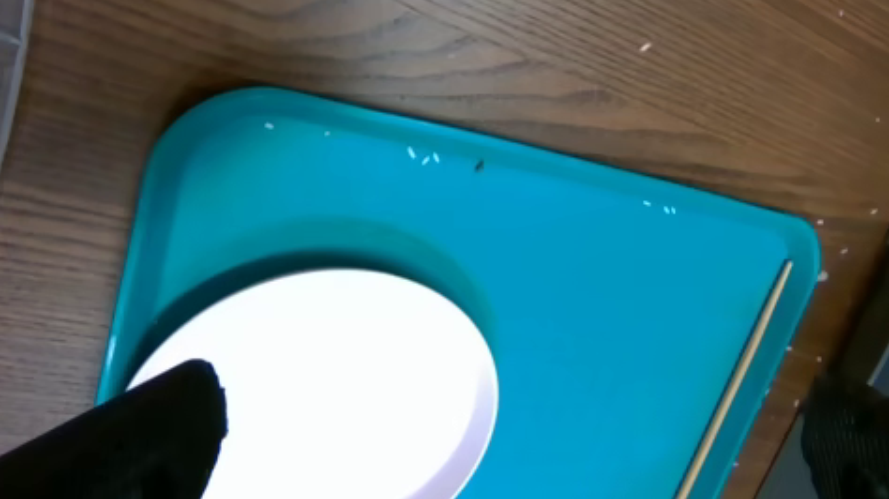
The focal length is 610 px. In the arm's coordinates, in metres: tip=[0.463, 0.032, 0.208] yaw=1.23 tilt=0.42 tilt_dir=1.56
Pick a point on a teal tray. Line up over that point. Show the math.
Teal tray: at (608, 269)
Where the gripper would land: (337, 119)
Error right in the picture ~ 0.150 m
Error up in the picture ~ -0.104 m
Picture right, in the arm's axes = (cos(yaw), sin(yaw)) = (cos(1.23), sin(1.23)) = (0.334, 0.942)
Picture up, in the arm's axes = (-sin(yaw), cos(yaw)) = (-0.942, 0.334)
Move = error right * picture right + error up * picture up = 0.150 * (0.334, 0.942) + (-0.104) * (-0.942, 0.334) = (0.148, 0.107) m
Goal = tip + move = (0.463, 0.032) + (0.148, 0.107) = (0.611, 0.139) m
Length of the move = sqrt(0.148**2 + 0.107**2) = 0.183 m
Lined up already (within 0.02 m)? 0.183 >= 0.02, so no
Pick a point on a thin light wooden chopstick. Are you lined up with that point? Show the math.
Thin light wooden chopstick: at (783, 278)
Where the gripper would land: (337, 119)
Error right in the picture ~ 0.291 m
Error up in the picture ~ -0.136 m
Picture right, in the arm's axes = (cos(yaw), sin(yaw)) = (cos(1.23), sin(1.23)) = (0.334, 0.942)
Picture up, in the arm's axes = (-sin(yaw), cos(yaw)) = (-0.942, 0.334)
Move = error right * picture right + error up * picture up = 0.291 * (0.334, 0.942) + (-0.136) * (-0.942, 0.334) = (0.225, 0.229) m
Goal = tip + move = (0.463, 0.032) + (0.225, 0.229) = (0.688, 0.261) m
Length of the move = sqrt(0.225**2 + 0.229**2) = 0.321 m
Lined up (within 0.02 m)? 0.321 >= 0.02, so no
